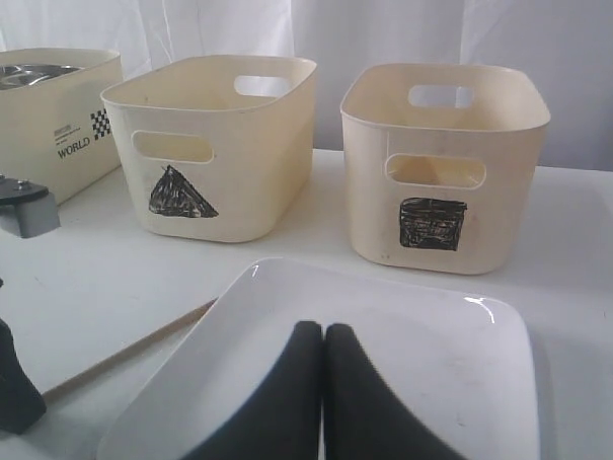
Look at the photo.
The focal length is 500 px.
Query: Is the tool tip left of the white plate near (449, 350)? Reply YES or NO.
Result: YES.
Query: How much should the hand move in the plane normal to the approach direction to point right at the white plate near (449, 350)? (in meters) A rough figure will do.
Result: 0.09 meters to the right, then 0.14 meters down.
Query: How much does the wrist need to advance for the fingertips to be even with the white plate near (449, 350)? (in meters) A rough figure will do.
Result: 0.21 meters.
